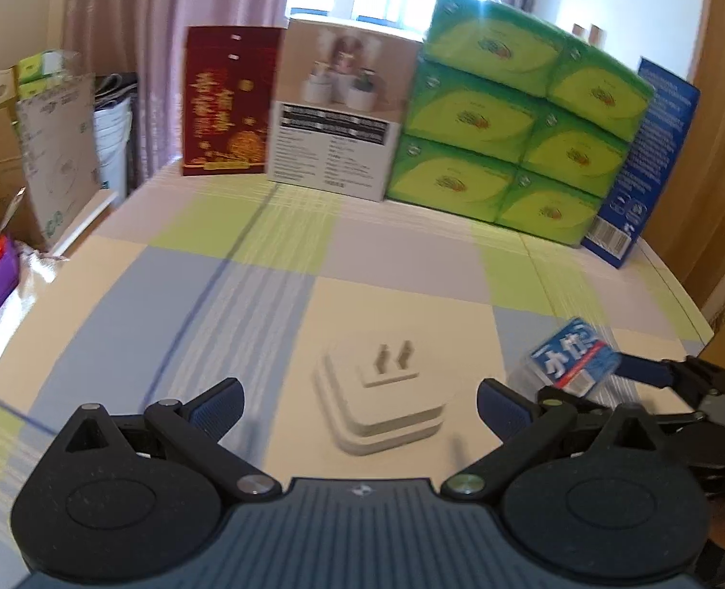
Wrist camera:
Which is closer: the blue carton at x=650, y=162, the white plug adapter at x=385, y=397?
the white plug adapter

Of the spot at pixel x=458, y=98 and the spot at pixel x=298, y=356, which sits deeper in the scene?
the spot at pixel x=458, y=98

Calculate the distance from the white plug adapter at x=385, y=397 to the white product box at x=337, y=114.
~27.3 centimetres

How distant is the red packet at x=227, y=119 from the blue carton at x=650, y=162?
~49.3 centimetres

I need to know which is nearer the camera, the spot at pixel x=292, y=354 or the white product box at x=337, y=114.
the spot at pixel x=292, y=354

